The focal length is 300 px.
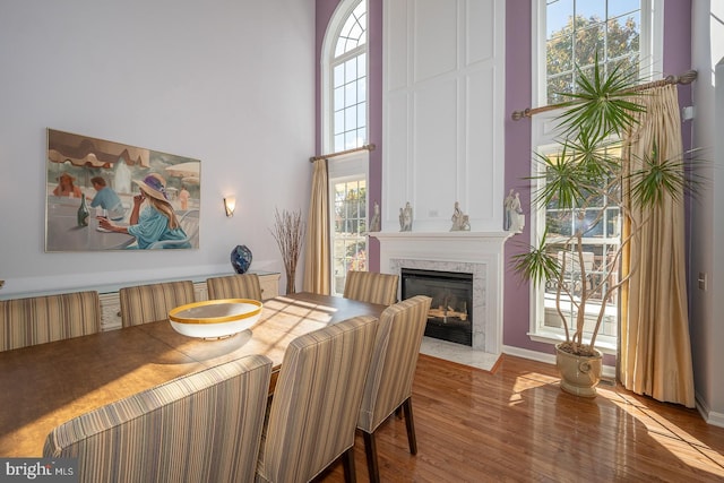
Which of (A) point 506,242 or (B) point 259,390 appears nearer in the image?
(B) point 259,390

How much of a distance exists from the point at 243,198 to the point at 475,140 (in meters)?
2.98

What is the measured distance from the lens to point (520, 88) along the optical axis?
3156mm

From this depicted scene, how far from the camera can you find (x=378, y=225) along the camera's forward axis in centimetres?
413

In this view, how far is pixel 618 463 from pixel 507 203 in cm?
219

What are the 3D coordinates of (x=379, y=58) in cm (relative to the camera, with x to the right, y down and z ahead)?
(25, -258, 426)

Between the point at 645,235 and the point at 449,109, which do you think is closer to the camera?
the point at 645,235

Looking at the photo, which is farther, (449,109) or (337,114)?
(337,114)

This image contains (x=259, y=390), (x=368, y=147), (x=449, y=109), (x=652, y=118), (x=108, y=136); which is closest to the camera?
(x=259, y=390)

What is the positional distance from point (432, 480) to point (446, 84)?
12.3 ft

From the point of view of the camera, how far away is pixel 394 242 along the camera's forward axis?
153 inches

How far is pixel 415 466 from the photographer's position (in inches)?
66.1

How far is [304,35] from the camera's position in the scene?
4.81m

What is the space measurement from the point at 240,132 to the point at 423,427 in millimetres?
3887

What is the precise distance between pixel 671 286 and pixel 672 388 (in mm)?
760

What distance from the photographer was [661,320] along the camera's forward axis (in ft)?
7.63

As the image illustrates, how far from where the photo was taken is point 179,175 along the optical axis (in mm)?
3426

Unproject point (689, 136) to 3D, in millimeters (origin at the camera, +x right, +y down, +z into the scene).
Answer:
(2607, -838, 2412)

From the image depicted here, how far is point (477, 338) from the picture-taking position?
3318 mm

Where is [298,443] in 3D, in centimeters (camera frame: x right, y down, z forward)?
(-22, 70, 105)

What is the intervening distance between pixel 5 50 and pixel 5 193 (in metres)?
1.16

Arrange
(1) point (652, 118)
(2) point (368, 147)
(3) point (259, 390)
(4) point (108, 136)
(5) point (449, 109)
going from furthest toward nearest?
(2) point (368, 147) > (5) point (449, 109) > (4) point (108, 136) > (1) point (652, 118) > (3) point (259, 390)

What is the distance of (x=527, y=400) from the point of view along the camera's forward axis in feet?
7.68
